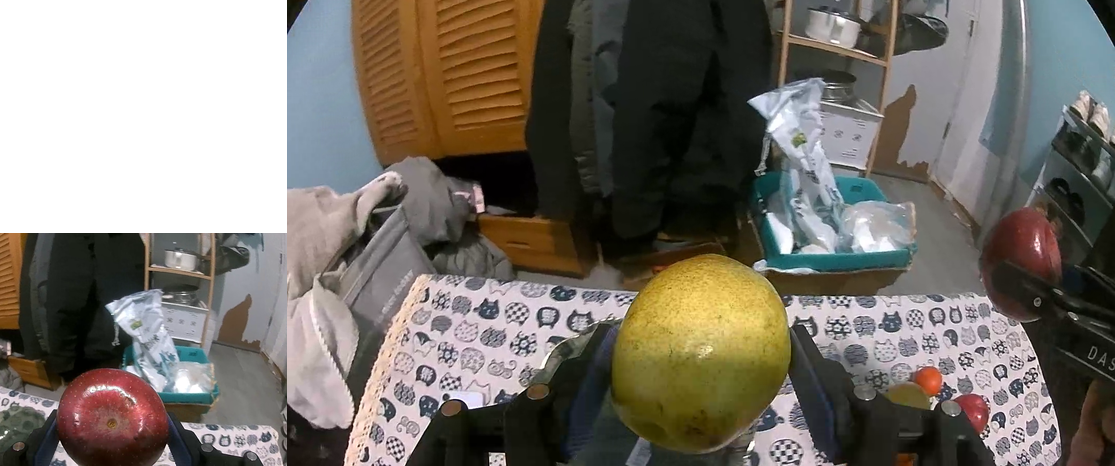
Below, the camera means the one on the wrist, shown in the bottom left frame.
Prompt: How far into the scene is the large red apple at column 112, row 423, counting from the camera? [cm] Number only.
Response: 7.7

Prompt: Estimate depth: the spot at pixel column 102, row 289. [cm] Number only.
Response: 55.3

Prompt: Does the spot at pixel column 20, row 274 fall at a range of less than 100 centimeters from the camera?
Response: Yep

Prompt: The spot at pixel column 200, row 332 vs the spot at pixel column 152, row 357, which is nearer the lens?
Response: spot at pixel column 152, row 357

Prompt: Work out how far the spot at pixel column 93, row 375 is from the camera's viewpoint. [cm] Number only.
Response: 9.3

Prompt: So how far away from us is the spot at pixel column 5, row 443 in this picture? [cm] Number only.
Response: 28.2

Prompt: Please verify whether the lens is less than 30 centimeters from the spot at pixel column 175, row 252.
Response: Nope

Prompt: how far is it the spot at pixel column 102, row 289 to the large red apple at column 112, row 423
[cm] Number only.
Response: 55.0

